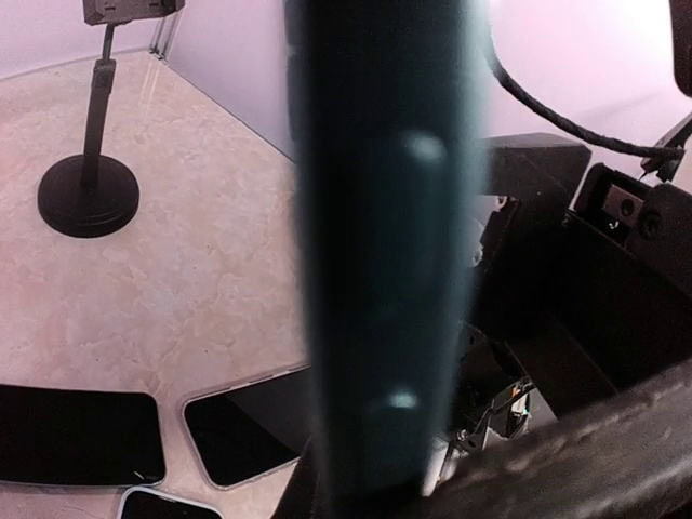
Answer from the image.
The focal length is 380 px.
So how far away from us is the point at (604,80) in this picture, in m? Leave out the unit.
0.385
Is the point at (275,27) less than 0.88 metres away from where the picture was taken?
Yes.
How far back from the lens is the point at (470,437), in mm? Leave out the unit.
367
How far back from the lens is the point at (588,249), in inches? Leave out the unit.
3.4
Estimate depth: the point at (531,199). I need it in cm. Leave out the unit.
8.5
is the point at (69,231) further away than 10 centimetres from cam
Yes.
